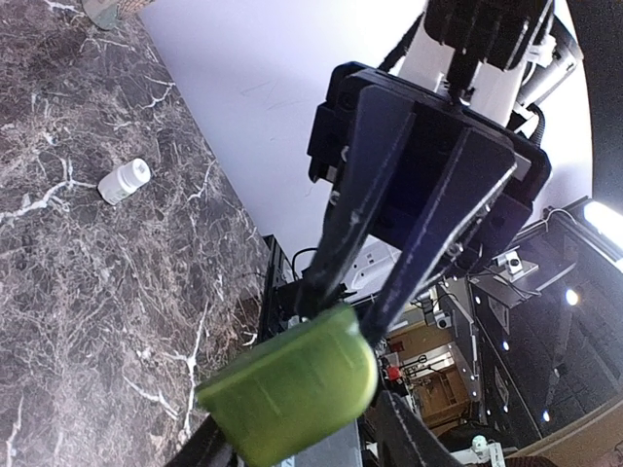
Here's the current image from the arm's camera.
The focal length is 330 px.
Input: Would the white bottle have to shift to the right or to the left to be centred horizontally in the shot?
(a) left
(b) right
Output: (b)
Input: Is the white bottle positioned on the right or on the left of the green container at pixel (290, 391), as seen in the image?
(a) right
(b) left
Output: (b)
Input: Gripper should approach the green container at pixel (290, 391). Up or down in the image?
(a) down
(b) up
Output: (b)
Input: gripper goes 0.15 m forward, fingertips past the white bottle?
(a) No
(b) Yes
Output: (a)
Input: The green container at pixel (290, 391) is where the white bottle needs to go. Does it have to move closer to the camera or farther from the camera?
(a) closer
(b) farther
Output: (a)
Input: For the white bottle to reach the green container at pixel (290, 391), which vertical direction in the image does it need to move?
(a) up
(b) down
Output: (b)
